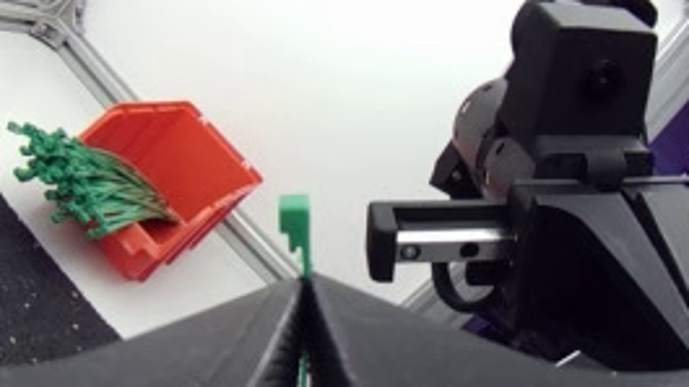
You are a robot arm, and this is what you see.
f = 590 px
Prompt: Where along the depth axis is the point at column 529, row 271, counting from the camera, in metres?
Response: roughly 0.183m

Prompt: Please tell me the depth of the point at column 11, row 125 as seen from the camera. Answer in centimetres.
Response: roughly 44.9cm

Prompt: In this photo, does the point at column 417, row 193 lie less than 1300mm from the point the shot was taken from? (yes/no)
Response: yes

